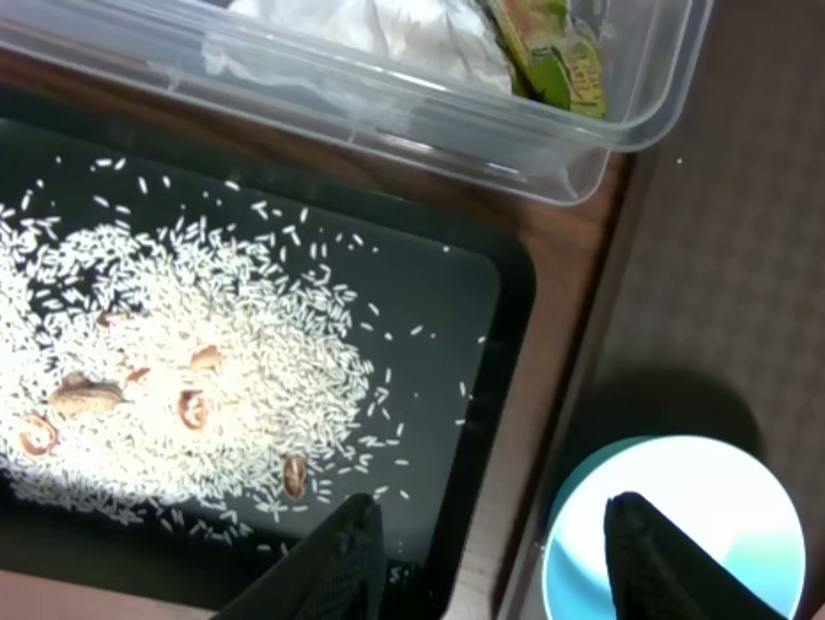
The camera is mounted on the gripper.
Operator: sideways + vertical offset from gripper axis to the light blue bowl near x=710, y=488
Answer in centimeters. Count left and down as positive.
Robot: -11.1, 12.9
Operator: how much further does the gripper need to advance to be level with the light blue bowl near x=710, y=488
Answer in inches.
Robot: 5.9
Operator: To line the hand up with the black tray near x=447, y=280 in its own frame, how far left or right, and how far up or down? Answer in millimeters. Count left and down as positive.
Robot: 20, 35
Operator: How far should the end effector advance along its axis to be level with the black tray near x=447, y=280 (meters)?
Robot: 0.191
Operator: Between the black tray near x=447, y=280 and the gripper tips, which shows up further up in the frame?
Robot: the black tray near x=447, y=280
